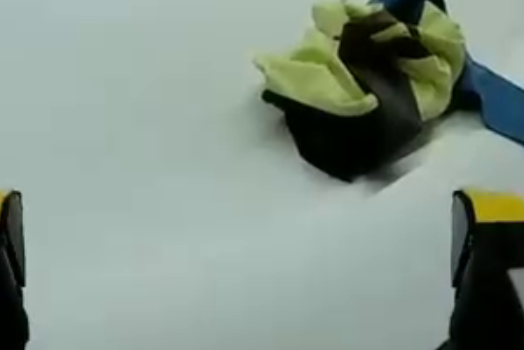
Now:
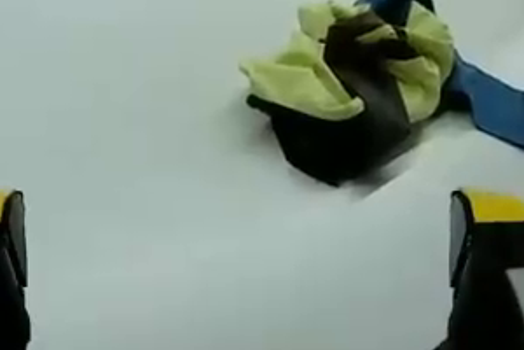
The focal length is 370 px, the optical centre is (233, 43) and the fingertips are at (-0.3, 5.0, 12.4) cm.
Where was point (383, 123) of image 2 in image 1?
[395, 121]
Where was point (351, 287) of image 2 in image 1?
[361, 282]
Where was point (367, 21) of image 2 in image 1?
[381, 20]
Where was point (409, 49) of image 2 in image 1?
[422, 48]
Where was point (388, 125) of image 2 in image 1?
[400, 122]
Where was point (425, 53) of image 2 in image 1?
[437, 52]
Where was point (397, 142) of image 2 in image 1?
[408, 140]
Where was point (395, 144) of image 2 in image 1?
[406, 142]
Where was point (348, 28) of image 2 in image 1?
[362, 26]
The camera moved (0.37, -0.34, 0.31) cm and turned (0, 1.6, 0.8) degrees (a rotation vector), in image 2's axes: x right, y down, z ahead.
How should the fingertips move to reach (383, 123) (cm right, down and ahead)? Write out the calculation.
Same point in image 1: (395, 121)
Lens distortion: too large to triangulate
Depth by eye ~ 24.2 cm
Right of the camera ~ 10.7 cm
Down from the camera ~ 5.7 cm
Offset = (right, down, depth) - fingertips = (10.7, 5.7, 24.2) - (-0.3, 5.0, 12.4) = (11.0, 0.7, 11.8) cm
Between the fingers? no
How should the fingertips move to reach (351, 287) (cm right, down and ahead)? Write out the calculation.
Same point in image 1: (361, 282)
Lens distortion: too large to triangulate
Depth by eye ~ 17.7 cm
Right of the camera ~ 7.1 cm
Down from the camera ~ 14.6 cm
Offset = (right, down, depth) - fingertips = (7.1, 14.6, 17.7) - (-0.3, 5.0, 12.4) = (7.4, 9.6, 5.3) cm
Between the fingers? no
